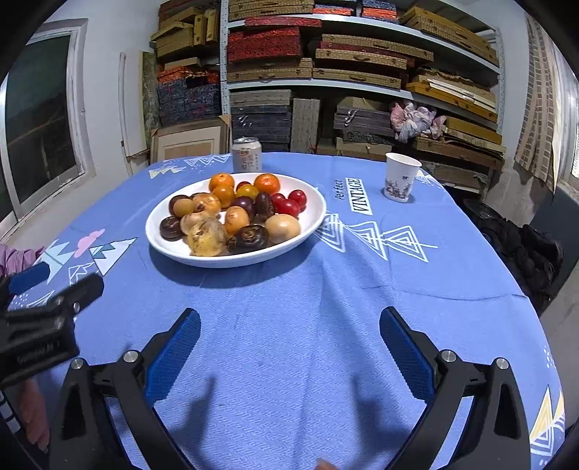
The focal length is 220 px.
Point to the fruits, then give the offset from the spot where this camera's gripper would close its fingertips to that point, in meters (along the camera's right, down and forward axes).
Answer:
(232, 213), offset (-0.072, -0.077, 0.131)

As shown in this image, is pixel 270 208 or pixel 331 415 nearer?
pixel 331 415

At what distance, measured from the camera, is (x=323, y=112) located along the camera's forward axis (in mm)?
1250

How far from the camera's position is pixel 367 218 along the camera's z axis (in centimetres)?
34.2

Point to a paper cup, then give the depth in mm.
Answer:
(400, 177), 369 mm

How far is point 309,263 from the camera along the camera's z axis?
0.844 ft

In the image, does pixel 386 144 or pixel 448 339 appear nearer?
pixel 448 339

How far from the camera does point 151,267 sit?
0.25m

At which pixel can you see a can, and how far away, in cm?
(247,154), 43.4 cm

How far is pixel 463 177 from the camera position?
3.569ft

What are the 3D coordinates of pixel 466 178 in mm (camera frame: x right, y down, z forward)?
(1160, -453, 1086)

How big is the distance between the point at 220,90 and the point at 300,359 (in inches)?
64.07

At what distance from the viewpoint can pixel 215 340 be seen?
176 millimetres

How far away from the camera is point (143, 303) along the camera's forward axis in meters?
0.20

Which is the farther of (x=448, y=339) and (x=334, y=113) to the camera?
(x=334, y=113)

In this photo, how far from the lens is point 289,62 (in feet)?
3.20

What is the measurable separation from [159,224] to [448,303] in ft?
1.28

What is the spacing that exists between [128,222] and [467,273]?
56.3 cm

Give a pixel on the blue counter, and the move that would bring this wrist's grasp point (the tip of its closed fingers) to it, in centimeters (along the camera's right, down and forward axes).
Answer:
(290,362), offset (-0.2, 5.6, 3.3)

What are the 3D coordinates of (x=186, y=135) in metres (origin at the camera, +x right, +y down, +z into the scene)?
(-0.713, -0.760, 1.257)

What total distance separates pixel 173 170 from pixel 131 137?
115.3 centimetres
